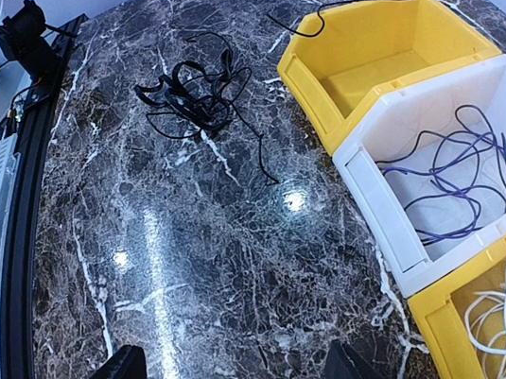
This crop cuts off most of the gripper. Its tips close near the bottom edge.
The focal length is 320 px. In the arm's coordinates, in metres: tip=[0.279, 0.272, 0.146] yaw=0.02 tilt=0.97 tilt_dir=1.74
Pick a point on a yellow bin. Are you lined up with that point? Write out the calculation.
Yellow bin: at (378, 46)
Where the gripper would land, going straight down: (277, 361)
Offset right in the image ≈ 0.136 m
Offset up in the image ≈ 0.286 m
Image right, in the arm's axes = (cos(yaw), sin(yaw)) = (cos(0.02), sin(0.02)) = (1.000, 0.020)
Image up, in the arm's axes = (-sin(yaw), cos(yaw)) = (-0.020, 1.000)
Move = offset right * image right + offset up * image up = 0.136 * (1.000, 0.020) + 0.286 * (-0.020, 1.000) = (0.130, 0.289) m
New position = tip + move = (0.279, 0.272) + (0.130, 0.289) = (0.409, 0.561) m
Distance to move = sqrt(0.130^2 + 0.289^2) = 0.317 m
Lined up (within 0.02 m)? 0.317 >= 0.02, so no
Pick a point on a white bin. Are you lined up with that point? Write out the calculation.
White bin: at (494, 84)
Where the gripper would land, going straight down: (277, 361)
Offset right in the image ≈ 0.211 m
Offset up in the image ≈ 0.181 m
Image right, in the arm's axes = (cos(yaw), sin(yaw)) = (cos(0.02), sin(0.02)) = (1.000, 0.020)
Image up, in the arm's axes = (-sin(yaw), cos(yaw)) = (-0.020, 1.000)
Move = offset right * image right + offset up * image up = 0.211 * (1.000, 0.020) + 0.181 * (-0.020, 1.000) = (0.207, 0.185) m
New position = tip + move = (0.279, 0.272) + (0.207, 0.185) = (0.486, 0.457) m
Distance to move = sqrt(0.207^2 + 0.185^2) = 0.278 m
Lined up (within 0.02 m)? 0.278 >= 0.02, so no
